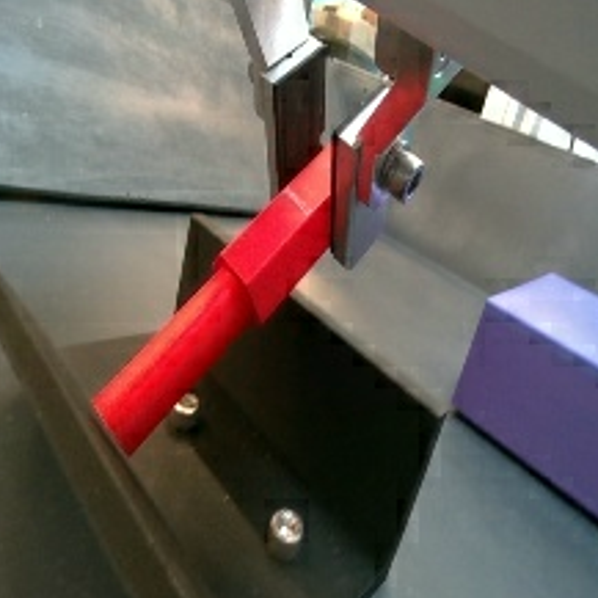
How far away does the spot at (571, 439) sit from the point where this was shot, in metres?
0.205 metres.
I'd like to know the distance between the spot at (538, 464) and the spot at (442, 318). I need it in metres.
0.173 metres.
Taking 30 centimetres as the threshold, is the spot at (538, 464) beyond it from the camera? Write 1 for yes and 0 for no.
0
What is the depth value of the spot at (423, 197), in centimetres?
56.1 centimetres.
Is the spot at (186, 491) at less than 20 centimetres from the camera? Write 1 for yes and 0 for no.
1
